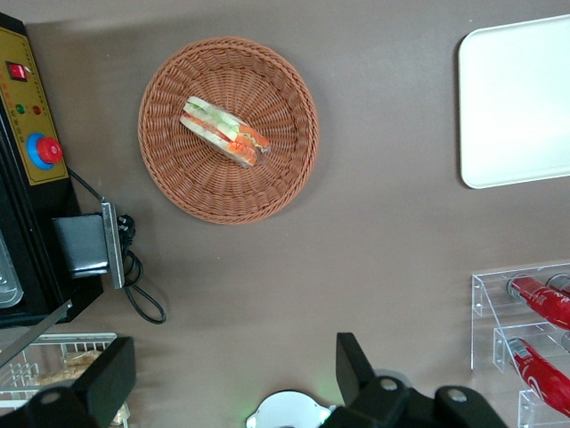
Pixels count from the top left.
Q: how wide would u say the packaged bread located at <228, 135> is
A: 2.1 inches
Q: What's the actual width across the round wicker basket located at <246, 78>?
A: 11.5 inches
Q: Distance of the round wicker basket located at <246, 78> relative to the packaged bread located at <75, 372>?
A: 25.9 inches
